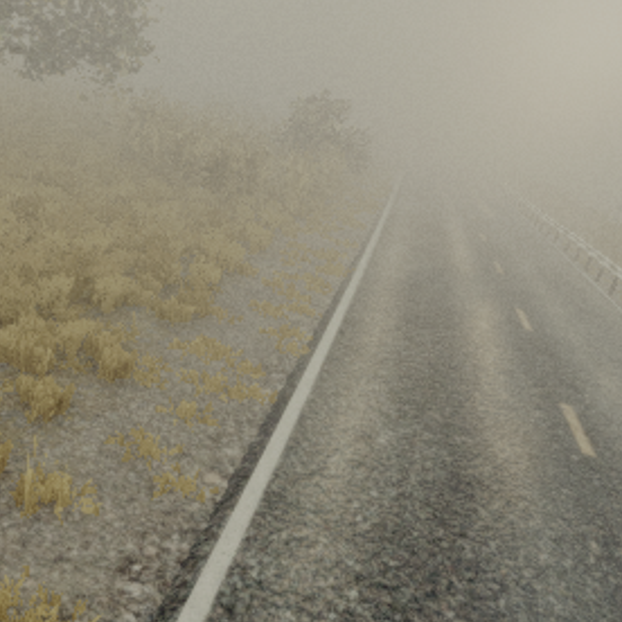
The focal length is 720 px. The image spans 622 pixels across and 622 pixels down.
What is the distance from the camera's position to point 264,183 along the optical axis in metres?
21.8

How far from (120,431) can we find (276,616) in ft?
9.24

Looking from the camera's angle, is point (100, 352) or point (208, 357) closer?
point (100, 352)

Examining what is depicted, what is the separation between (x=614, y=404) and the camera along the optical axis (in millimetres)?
11648

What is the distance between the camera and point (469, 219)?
31364mm

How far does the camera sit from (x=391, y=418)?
867cm

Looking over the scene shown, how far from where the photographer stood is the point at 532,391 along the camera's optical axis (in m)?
11.1

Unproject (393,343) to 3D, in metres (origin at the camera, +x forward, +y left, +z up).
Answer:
(11.57, -1.28, -0.55)

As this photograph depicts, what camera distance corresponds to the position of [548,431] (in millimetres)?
9615

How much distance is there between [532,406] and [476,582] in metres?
4.94

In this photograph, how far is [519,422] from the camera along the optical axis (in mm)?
9635

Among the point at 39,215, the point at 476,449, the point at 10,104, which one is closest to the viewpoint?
the point at 476,449

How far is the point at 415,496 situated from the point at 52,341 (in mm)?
4258

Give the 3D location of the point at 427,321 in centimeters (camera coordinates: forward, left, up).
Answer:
(1342, -209, -22)

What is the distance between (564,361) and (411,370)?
4147mm

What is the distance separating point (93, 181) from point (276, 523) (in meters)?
12.8

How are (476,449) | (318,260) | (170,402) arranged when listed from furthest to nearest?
(318,260), (476,449), (170,402)

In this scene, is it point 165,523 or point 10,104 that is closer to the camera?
point 165,523

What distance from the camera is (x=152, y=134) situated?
21.9 metres

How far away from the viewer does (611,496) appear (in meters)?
8.19

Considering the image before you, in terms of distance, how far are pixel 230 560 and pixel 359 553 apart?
111 centimetres

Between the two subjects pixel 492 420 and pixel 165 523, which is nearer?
pixel 165 523

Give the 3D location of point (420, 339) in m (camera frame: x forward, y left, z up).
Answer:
(12.19, -1.79, -0.50)
